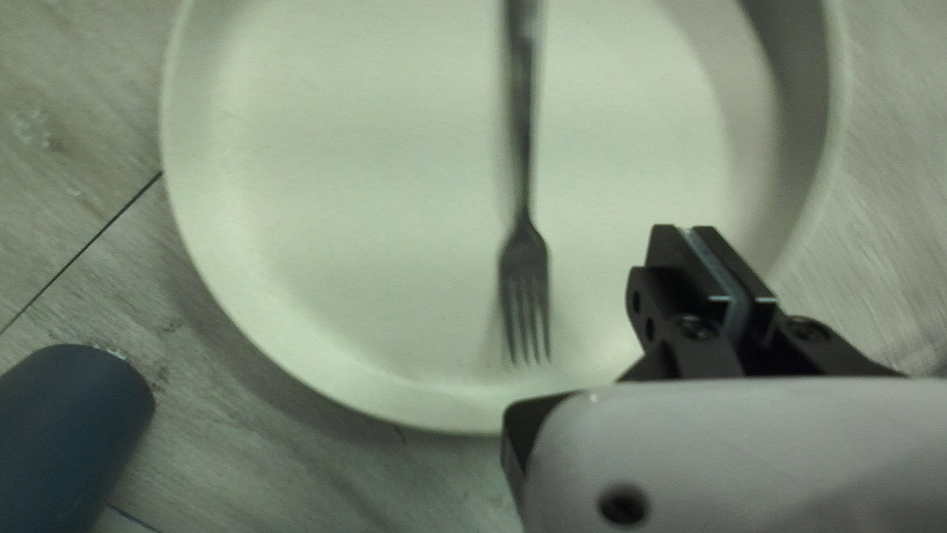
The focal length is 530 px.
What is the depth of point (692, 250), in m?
0.135
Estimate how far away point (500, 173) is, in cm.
20.0
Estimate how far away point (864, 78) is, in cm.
19.0
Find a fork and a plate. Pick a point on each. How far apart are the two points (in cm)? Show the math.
Fork: pixel (524, 259), depth ≈ 22.0 cm
Plate: pixel (333, 141), depth ≈ 19.0 cm
Gap across the image ≈ 8.3 cm
Depth gap = 22.0 - 19.0 = 3.0 cm
Straight-line distance = sqrt(gap across the image^2 + depth gap^2) = sqrt(8.3^2 + 3.0^2) = 8.8 cm
